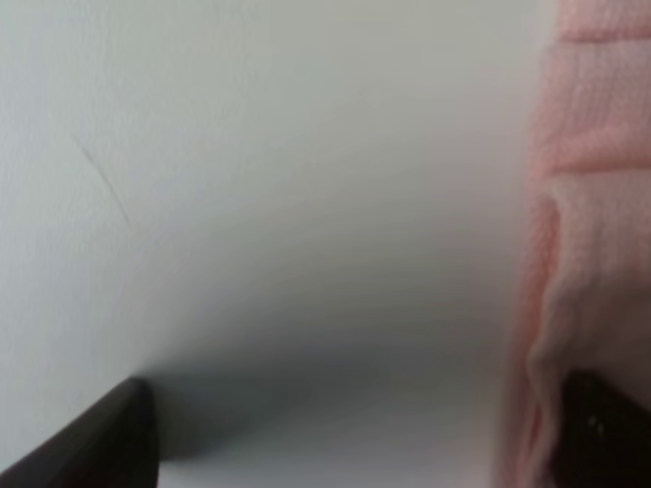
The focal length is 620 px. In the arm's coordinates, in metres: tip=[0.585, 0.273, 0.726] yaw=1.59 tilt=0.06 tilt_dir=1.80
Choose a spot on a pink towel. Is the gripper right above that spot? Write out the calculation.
Pink towel: at (586, 300)
Spot straight below the gripper: (348, 398)
Gap right in the picture ≈ 0.040 m
Gap up in the picture ≈ 0.025 m
Picture right, in the arm's axes = (cos(yaw), sin(yaw)) = (cos(1.59), sin(1.59)) = (-0.019, 1.000)
Picture up, in the arm's axes = (-sin(yaw), cos(yaw)) = (-1.000, -0.019)
Move = gap right * picture right + gap up * picture up = 0.040 * (-0.019, 1.000) + 0.025 * (-1.000, -0.019) = (-0.026, 0.040) m
Target = tip + move = (0.585, 0.273) + (-0.026, 0.040) = (0.559, 0.313) m
Distance to move = sqrt((-0.026)^2 + 0.040^2) = 0.048 m
Lined up (within 0.02 m)? 0.048 >= 0.02, so no
